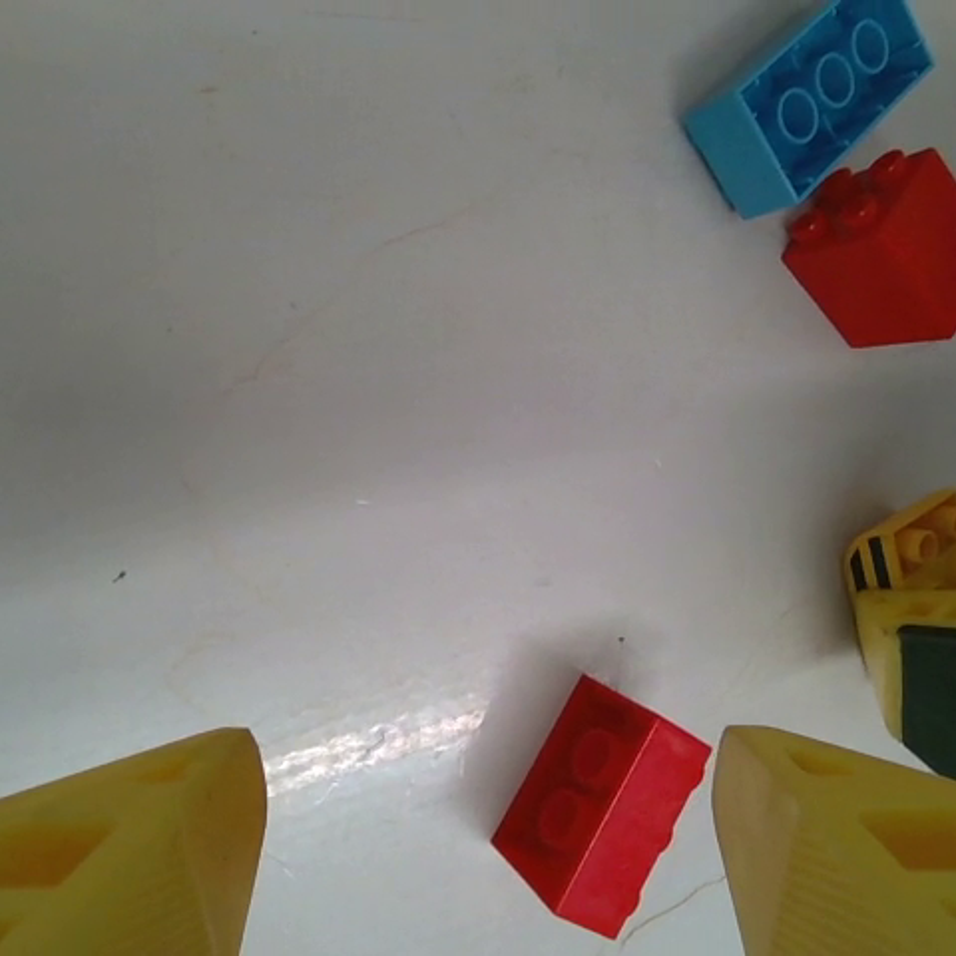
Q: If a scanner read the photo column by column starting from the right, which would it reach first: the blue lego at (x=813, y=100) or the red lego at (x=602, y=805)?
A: the blue lego
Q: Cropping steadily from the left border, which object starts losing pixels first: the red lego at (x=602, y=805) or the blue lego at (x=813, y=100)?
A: the red lego
